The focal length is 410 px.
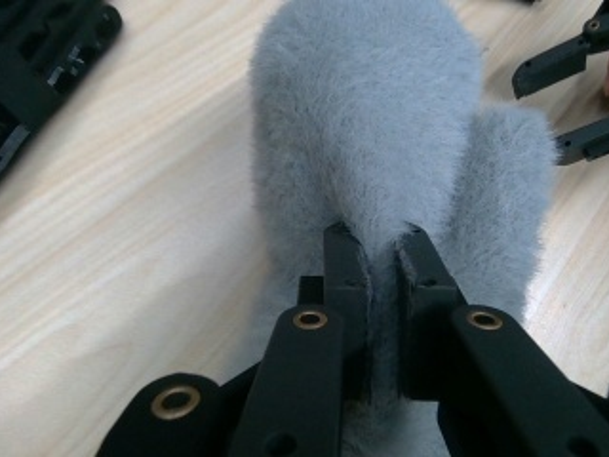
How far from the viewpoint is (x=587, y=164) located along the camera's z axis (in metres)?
0.241

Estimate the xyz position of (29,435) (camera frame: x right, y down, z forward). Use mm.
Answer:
(-103, 78, 163)

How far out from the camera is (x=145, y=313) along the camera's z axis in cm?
18.3

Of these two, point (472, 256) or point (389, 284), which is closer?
point (389, 284)

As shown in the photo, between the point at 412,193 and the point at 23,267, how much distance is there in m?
0.168

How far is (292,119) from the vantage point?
127 mm

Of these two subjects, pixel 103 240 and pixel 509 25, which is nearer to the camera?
pixel 103 240

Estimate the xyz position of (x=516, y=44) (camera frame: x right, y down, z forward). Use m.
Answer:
(0.146, -0.126, 0.272)

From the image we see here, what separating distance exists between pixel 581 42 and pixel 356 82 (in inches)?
7.04

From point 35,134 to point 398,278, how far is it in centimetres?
18.7

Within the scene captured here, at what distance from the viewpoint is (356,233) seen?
10.2cm

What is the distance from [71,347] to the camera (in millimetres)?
175

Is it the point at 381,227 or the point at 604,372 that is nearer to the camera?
the point at 381,227

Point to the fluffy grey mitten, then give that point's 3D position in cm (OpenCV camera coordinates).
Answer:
(379, 122), at (2.1, -2.9, 11.3)

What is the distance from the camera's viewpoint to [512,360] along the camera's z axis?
2.30 inches

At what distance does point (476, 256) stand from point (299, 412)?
0.287 feet

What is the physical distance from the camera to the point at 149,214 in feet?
0.653

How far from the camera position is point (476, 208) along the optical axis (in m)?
0.124
